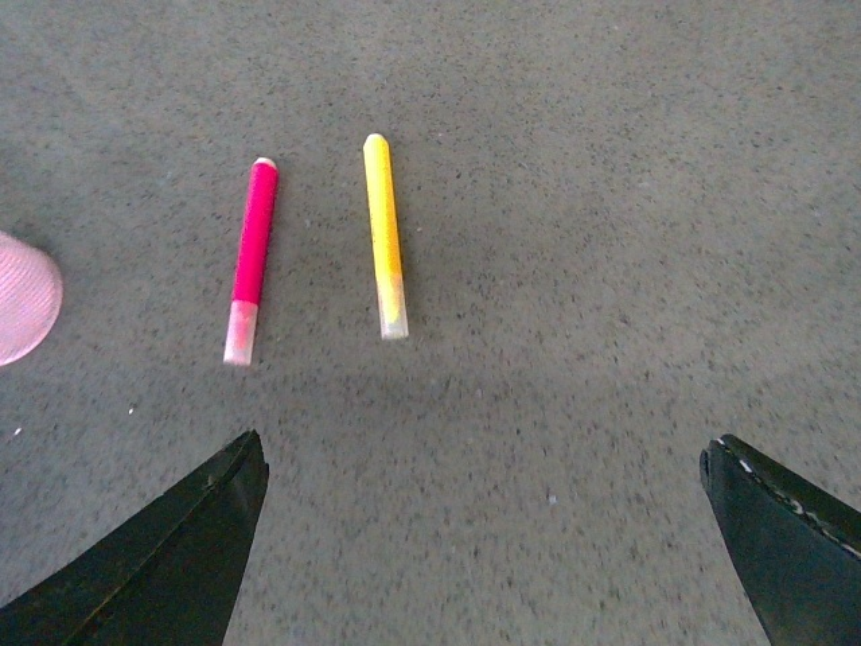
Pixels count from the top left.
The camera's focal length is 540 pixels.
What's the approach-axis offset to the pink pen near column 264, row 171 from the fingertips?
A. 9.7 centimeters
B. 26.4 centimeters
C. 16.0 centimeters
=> B
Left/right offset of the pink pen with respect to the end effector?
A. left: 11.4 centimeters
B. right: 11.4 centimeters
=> A
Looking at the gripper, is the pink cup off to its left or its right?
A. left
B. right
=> A
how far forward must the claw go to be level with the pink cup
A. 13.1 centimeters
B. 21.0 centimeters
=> B
